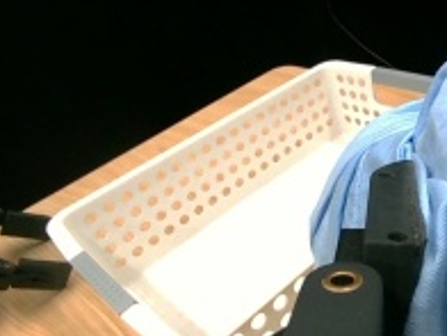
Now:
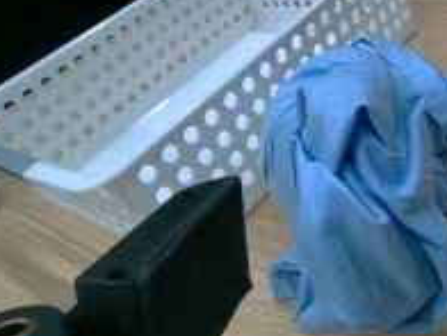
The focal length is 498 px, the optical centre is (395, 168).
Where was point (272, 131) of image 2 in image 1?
out of view
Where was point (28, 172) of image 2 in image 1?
[125, 315]
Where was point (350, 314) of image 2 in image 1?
out of view
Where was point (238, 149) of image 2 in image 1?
hidden
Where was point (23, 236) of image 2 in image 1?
[94, 330]
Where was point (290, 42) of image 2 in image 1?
hidden
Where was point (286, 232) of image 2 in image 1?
out of view
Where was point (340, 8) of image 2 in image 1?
hidden
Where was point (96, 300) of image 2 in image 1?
on the gripper
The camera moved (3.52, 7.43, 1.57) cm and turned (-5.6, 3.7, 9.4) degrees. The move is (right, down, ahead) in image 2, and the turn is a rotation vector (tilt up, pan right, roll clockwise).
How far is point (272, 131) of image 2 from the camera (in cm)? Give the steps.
Same point in image 1: out of view, so can't triangulate
Depth by eye ≈ 21.5 cm
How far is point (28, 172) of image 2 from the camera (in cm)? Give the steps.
Same point in image 1: (125, 315)
Lens distortion: too large to triangulate
Depth by eye ≈ 24.5 cm
